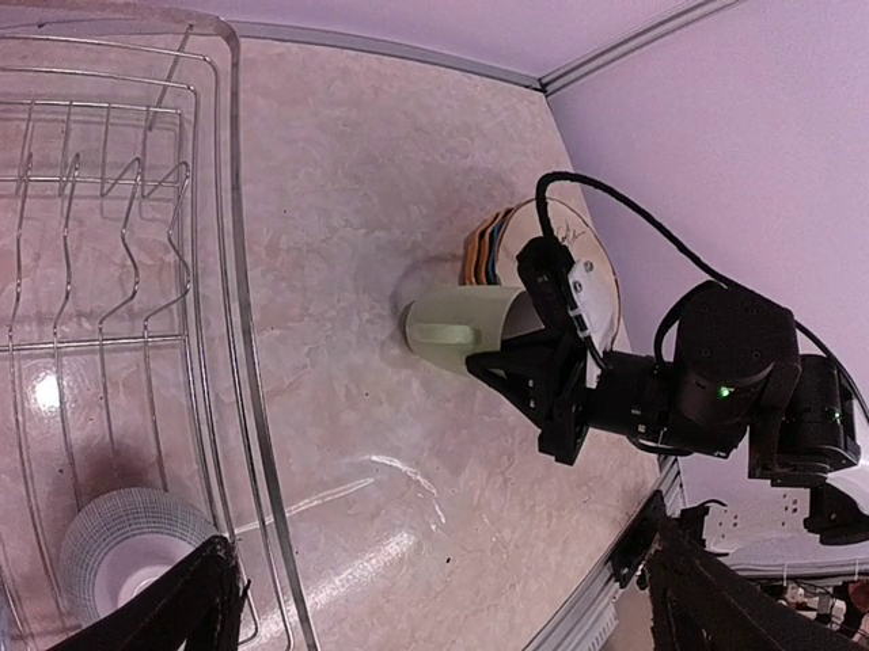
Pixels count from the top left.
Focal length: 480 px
Q1. Would a gripper starting at the left edge of the image have more or less risk of hitting the white cup than one at the right edge?
A1. more

Q2. Splitting the image with a vertical line between the mug and the white cup, is the white cup in the left or right part?
A2. left

Q3. Starting at the camera, which would the arm touch after the shorter straight move, the mug or the white cup?
A3. the white cup

